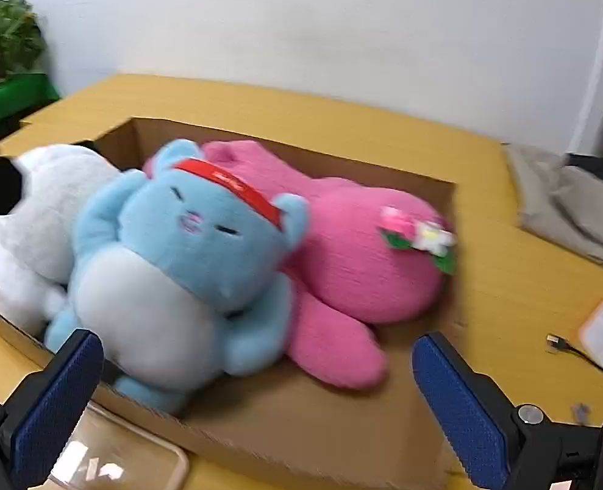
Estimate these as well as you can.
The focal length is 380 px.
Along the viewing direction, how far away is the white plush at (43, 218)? 0.245m
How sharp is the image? The image is somewhat blurry, with soft edges on many of the objects.
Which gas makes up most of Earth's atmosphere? Nitrogen
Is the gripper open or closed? It is open.
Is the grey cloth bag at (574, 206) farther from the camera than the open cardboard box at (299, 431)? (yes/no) yes
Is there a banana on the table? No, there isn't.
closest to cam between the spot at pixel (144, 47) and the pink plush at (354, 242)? the pink plush at (354, 242)
